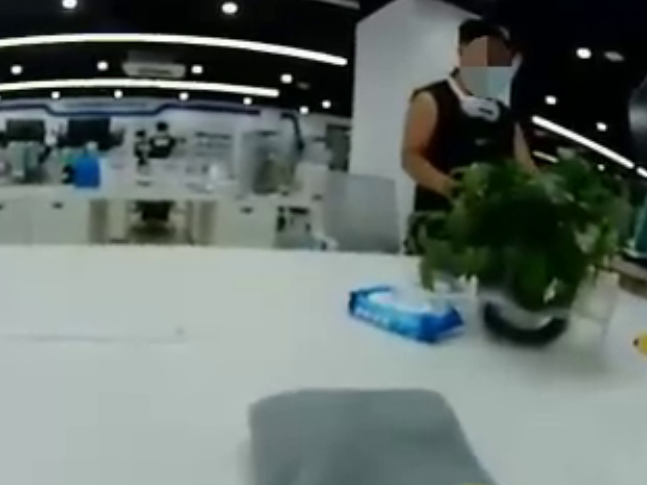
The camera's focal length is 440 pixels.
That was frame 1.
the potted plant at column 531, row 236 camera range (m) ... 0.62
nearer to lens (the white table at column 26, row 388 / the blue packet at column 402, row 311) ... white table
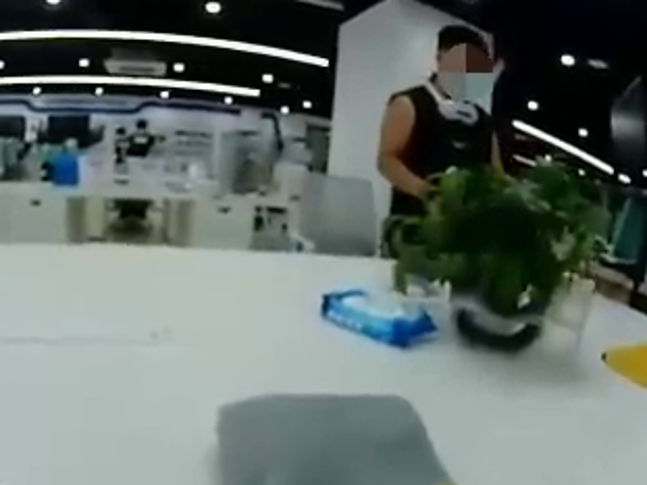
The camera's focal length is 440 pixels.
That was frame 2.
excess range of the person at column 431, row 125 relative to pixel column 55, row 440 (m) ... 1.35
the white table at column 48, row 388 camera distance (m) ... 0.35
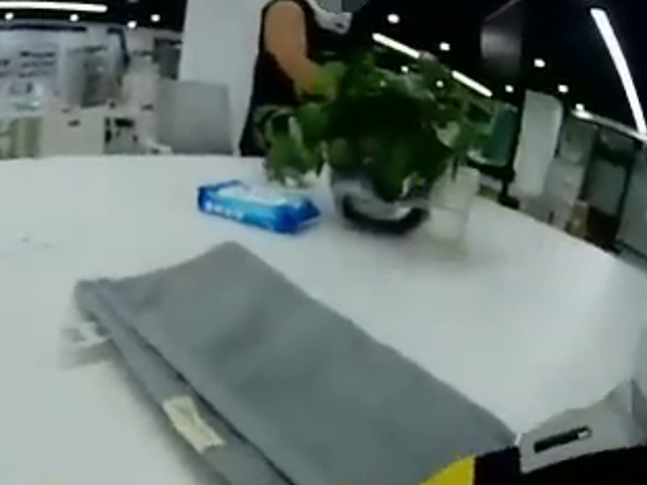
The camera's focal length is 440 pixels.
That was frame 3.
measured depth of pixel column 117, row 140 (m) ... 2.71
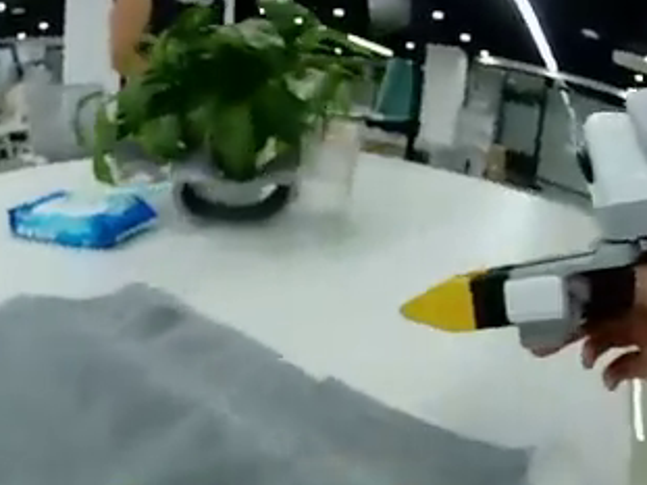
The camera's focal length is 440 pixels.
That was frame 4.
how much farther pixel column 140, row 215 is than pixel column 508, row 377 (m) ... 0.18
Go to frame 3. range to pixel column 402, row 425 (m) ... 0.26
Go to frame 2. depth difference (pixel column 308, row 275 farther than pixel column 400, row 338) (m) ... 0.39
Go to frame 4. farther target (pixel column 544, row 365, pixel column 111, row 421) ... pixel column 544, row 365
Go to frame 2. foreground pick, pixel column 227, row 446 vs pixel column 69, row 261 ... pixel column 227, row 446
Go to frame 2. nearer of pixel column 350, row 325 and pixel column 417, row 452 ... pixel column 417, row 452
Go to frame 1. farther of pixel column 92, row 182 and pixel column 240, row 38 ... pixel column 240, row 38
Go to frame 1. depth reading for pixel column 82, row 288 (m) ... 0.68
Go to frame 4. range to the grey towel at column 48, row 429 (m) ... 0.18
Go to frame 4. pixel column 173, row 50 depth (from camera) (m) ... 0.50
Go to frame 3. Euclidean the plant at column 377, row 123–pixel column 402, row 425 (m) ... 0.50
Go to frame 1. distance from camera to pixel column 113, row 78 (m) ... 4.92
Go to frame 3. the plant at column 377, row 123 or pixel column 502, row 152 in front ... plant at column 377, row 123
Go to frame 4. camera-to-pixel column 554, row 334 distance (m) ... 0.20
